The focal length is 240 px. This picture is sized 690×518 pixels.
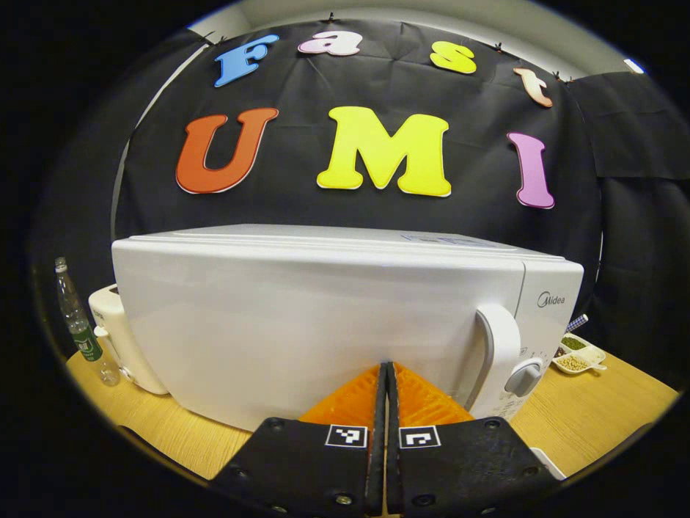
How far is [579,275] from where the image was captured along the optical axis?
4.31 inches

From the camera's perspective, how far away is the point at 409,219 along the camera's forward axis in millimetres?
541

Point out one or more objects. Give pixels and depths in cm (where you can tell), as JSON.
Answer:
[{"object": "toaster", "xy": [116, 338]}, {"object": "white microwave", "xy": [306, 309], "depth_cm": 12.2}, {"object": "water bottle", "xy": [78, 324]}, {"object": "curved handle", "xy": [500, 354], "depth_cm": 9.4}]

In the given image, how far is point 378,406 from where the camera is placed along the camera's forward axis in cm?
8.8

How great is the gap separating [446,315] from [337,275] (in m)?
0.066

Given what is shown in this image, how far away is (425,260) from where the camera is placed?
116 mm

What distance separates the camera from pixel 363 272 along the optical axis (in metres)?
0.117

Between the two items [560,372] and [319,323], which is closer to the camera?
[319,323]

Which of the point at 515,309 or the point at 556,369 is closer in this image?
the point at 515,309

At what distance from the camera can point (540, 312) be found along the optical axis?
0.116 m

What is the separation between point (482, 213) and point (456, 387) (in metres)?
0.541

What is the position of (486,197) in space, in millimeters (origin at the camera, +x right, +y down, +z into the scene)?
(366, -190, 517)

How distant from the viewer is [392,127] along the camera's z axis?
518 millimetres

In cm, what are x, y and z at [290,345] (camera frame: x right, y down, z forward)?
(-3.4, 5.7, 12.7)

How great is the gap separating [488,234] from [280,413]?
2.033ft

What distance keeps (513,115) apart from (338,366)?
0.888 meters

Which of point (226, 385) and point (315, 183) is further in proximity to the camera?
point (315, 183)

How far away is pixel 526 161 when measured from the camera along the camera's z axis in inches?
19.19
